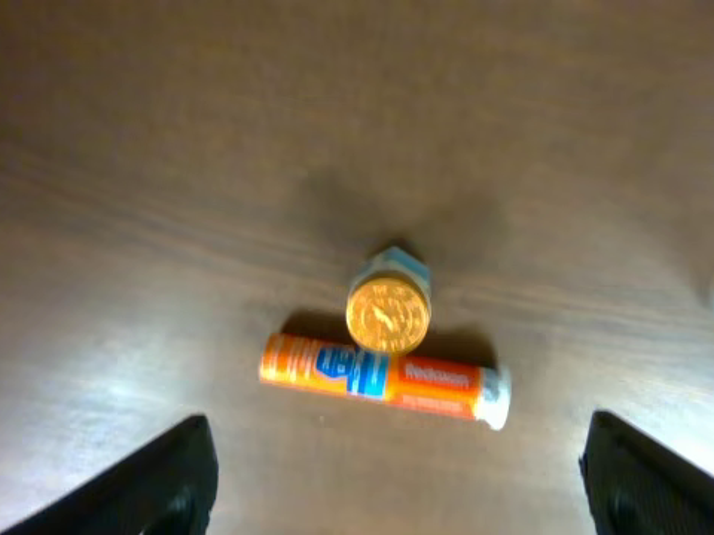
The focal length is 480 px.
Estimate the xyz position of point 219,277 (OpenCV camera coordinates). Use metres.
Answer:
(-0.080, 0.006, 0.295)

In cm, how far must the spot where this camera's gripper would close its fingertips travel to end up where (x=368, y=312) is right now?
13.7

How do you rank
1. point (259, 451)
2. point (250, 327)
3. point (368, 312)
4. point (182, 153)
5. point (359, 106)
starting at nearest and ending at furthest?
point (368, 312), point (359, 106), point (182, 153), point (250, 327), point (259, 451)

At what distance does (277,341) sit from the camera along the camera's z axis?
0.918 feet

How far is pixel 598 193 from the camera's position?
0.818 feet

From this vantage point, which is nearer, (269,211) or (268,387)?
(269,211)

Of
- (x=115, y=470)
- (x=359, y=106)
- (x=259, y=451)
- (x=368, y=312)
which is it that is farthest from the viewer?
(x=259, y=451)

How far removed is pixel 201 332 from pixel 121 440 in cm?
10.4

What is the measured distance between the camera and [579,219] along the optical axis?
0.835 ft

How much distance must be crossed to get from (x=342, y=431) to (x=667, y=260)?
220 millimetres

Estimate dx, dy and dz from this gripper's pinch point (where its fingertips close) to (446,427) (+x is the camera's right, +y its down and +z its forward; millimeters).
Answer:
(48, 67, 207)

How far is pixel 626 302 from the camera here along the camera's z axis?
0.861 ft

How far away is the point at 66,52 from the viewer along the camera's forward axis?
273 mm

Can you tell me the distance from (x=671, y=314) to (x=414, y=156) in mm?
173

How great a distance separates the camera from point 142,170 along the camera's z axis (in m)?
0.284

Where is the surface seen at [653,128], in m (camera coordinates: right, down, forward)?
(0.155, -0.073, 0.237)

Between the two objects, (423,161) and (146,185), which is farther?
(146,185)

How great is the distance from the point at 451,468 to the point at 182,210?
231 mm

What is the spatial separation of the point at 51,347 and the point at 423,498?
0.260 metres

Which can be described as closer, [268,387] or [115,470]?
[115,470]

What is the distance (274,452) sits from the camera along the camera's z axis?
0.324m

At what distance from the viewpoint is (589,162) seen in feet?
0.807

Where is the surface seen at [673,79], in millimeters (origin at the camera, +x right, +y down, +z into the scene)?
(161, -96, 230)

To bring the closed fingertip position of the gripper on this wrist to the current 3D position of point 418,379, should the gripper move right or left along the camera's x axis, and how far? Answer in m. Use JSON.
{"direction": "right", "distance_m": 0.026}

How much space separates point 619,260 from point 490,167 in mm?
91

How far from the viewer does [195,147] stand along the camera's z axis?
0.276 m

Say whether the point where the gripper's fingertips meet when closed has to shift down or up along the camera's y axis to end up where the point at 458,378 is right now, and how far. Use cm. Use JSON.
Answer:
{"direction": "down", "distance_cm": 2.8}
